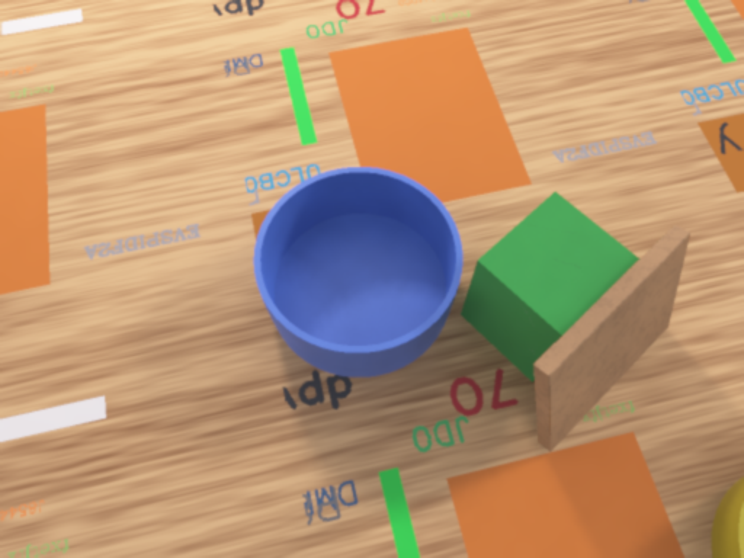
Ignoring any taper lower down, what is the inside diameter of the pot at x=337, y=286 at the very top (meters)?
0.098 m
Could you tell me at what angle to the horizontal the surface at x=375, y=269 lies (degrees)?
0 deg
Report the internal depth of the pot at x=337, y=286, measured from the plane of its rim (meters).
0.041 m
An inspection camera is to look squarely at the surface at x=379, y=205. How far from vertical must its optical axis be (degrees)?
87 deg
